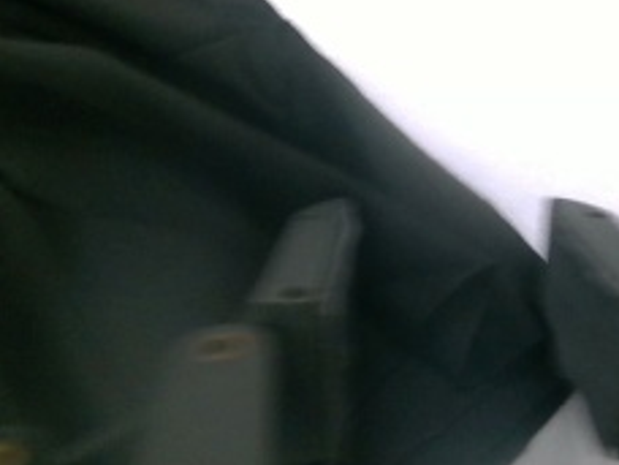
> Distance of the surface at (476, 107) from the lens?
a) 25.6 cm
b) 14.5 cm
b
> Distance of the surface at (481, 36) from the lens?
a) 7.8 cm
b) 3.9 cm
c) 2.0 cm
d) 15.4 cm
d
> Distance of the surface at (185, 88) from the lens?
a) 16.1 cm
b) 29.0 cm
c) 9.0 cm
a
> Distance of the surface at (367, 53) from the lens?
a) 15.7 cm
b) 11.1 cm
a
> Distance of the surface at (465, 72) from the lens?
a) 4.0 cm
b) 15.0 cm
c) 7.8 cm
b
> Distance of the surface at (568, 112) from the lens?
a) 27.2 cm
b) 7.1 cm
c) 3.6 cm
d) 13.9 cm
d
